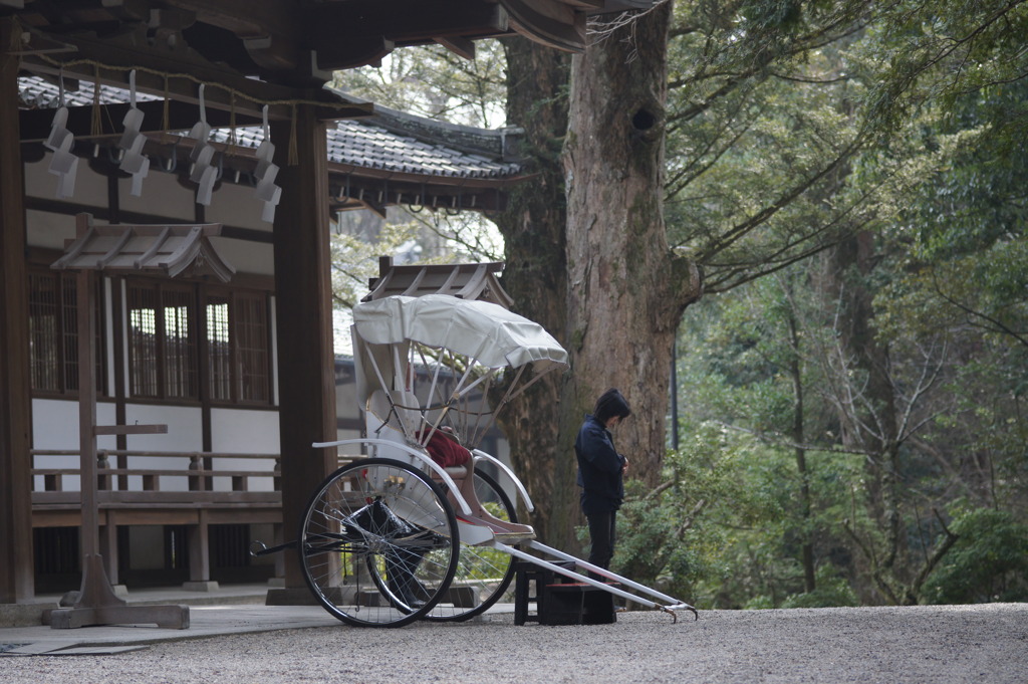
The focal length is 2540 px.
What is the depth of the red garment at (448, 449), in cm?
1659.4
